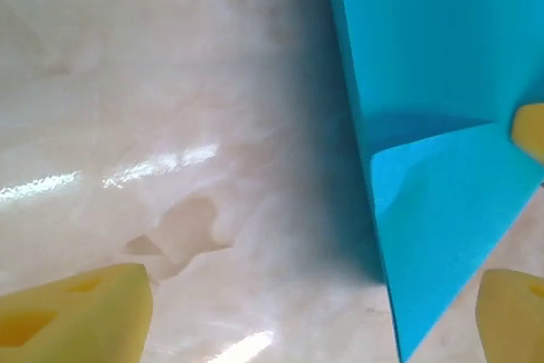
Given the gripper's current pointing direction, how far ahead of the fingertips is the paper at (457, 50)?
approximately 3.7 inches
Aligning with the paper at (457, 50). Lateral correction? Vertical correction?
2.1 inches to the right, 0.9 inches up
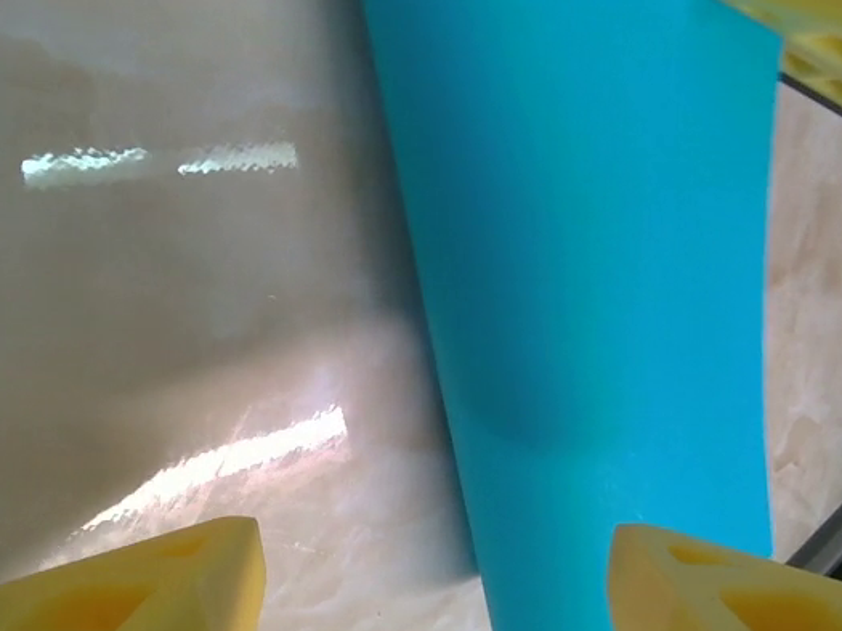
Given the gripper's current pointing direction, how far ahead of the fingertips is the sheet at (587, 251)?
approximately 1.3 inches
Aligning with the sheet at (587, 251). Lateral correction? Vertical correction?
1.0 inches to the right, 1.4 inches up
